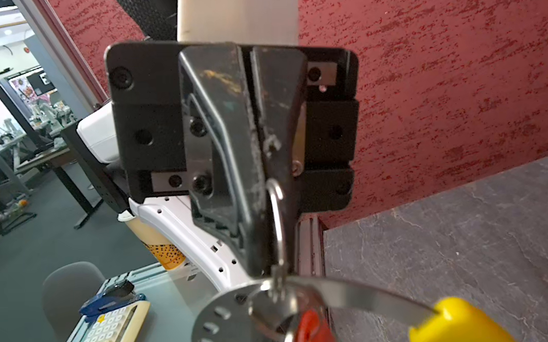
Of the pair the spot at pixel column 291, row 11 and the spot at pixel column 537, row 235, the one farther out is the spot at pixel column 537, row 235.
The spot at pixel column 506, row 156 lies at roughly 67 cm from the camera.
The real-world distance between the spot at pixel column 256, row 18 and the spot at pixel column 517, row 157 is approximately 72 cm.
In this image, the depth of the spot at pixel column 501, row 246 is roughly 50 cm.
